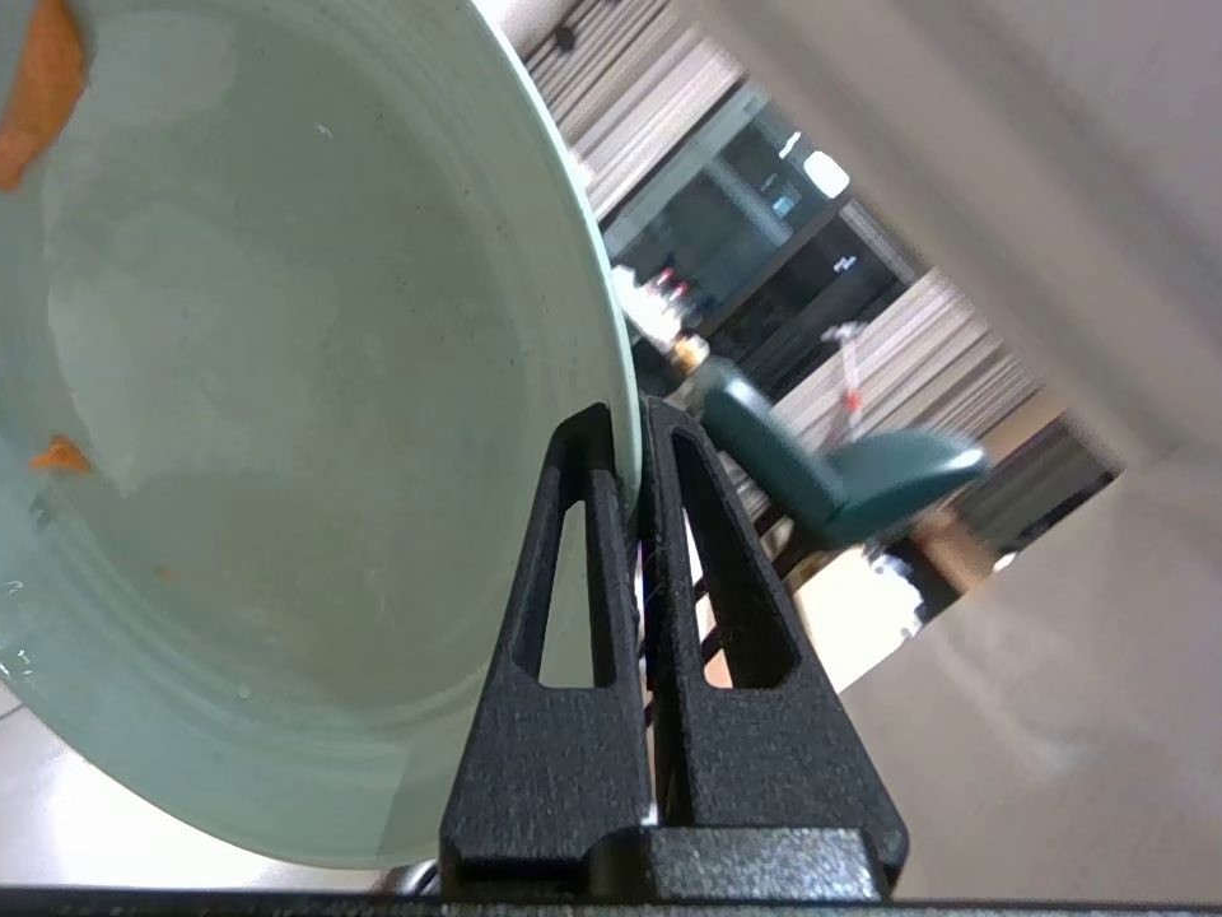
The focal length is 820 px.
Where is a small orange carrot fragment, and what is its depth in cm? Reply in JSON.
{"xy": [45, 91], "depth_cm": 17.8}
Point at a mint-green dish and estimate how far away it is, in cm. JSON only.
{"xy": [271, 297], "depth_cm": 18.7}
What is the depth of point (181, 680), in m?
0.22
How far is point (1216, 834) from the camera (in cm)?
41.3
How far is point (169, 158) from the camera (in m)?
0.18
